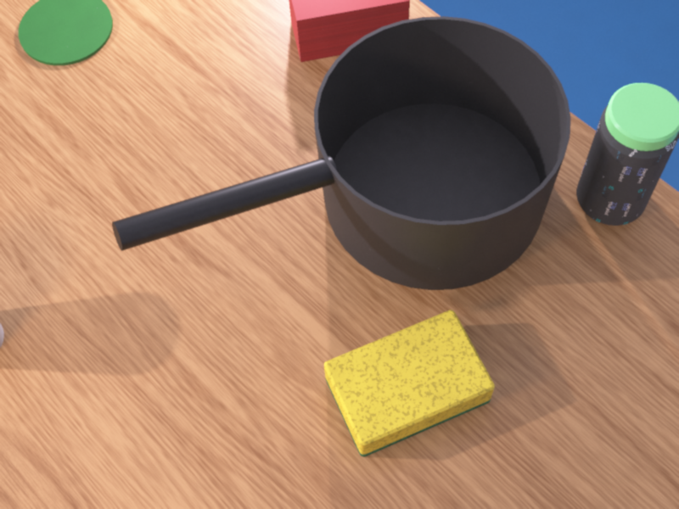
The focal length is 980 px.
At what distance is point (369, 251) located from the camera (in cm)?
79.6

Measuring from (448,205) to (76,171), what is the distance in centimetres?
33.7

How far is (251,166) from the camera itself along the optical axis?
0.883 meters

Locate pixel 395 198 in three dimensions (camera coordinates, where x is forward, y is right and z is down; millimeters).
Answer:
(858, 49, -49)

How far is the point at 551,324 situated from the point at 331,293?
183 mm

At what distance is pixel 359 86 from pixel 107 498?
1.303ft

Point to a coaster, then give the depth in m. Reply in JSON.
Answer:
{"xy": [64, 30], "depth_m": 0.961}

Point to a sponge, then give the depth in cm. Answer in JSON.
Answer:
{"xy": [408, 383], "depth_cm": 74.6}

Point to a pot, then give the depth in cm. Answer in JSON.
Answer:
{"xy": [416, 155], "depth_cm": 87.9}

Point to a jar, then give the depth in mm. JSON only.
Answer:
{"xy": [628, 153], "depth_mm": 747}

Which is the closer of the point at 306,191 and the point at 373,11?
the point at 306,191

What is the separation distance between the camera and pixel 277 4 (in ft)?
3.195

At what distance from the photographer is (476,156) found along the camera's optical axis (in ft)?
2.875

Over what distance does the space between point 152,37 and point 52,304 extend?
29.4 centimetres

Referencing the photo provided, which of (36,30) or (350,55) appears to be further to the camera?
(36,30)

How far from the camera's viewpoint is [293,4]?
2.939 feet

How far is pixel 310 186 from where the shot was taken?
74.1 cm

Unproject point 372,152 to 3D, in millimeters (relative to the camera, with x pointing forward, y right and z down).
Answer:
(882, 30, -92)

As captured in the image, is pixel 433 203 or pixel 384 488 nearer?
pixel 384 488

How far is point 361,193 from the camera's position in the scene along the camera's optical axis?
861mm

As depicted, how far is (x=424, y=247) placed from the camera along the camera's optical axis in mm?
751
